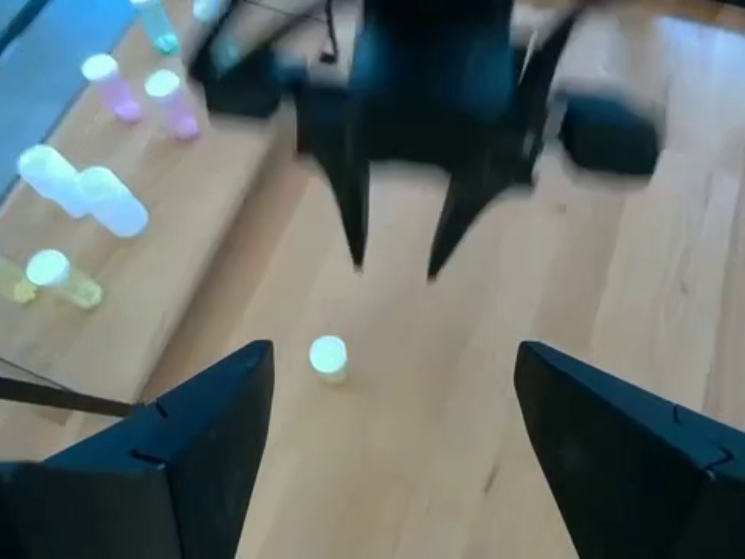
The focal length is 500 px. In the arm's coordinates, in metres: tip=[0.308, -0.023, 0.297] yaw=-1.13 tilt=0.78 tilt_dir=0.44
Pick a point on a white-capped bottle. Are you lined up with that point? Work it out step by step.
White-capped bottle: pixel (117, 208)
Going straight down, the gripper lands at: (363, 474)
Gap right in the image ≈ -0.193 m
Gap up in the image ≈ 0.188 m
Image right, in the arm's axes = (cos(yaw), sin(yaw)) = (cos(-1.13), sin(-1.13)) = (0.427, -0.904)
Image up, in the arm's axes = (-sin(yaw), cos(yaw)) = (0.904, 0.427)
Move = gap right * image right + gap up * image up = -0.193 * (0.427, -0.904) + 0.188 * (0.904, 0.427) = (0.088, 0.255) m
Target = tip + move = (0.308, -0.023) + (0.088, 0.255) = (0.396, 0.232) m
Length of the move = sqrt(0.088^2 + 0.255^2) = 0.270 m
Lined up (within 0.02 m)? 0.270 >= 0.02, so no
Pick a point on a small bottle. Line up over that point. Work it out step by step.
Small bottle: pixel (51, 272)
Going straight down, the gripper lands at: (363, 474)
Gap right in the image ≈ -0.218 m
Gap up in the image ≈ 0.124 m
Image right, in the arm's axes = (cos(yaw), sin(yaw)) = (cos(-1.13), sin(-1.13)) = (0.427, -0.904)
Image up, in the arm's axes = (-sin(yaw), cos(yaw)) = (0.904, 0.427)
Move = gap right * image right + gap up * image up = -0.218 * (0.427, -0.904) + 0.124 * (0.904, 0.427) = (0.019, 0.250) m
Target = tip + move = (0.308, -0.023) + (0.019, 0.250) = (0.327, 0.227) m
Length of the move = sqrt(0.019^2 + 0.250^2) = 0.251 m
Lined up already (within 0.02 m)? 0.251 >= 0.02, so no
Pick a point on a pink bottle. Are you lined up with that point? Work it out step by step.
Pink bottle: pixel (100, 69)
Going straight down, the gripper lands at: (363, 474)
Gap right in the image ≈ -0.217 m
Gap up in the image ≈ 0.305 m
Image right, in the arm's axes = (cos(yaw), sin(yaw)) = (cos(-1.13), sin(-1.13)) = (0.427, -0.904)
Image up, in the arm's axes = (-sin(yaw), cos(yaw)) = (0.904, 0.427)
Move = gap right * image right + gap up * image up = -0.217 * (0.427, -0.904) + 0.305 * (0.904, 0.427) = (0.183, 0.326) m
Target = tip + move = (0.308, -0.023) + (0.183, 0.326) = (0.491, 0.303) m
Length of the move = sqrt(0.183^2 + 0.326^2) = 0.374 m
Lined up (within 0.02 m)? 0.374 >= 0.02, so no
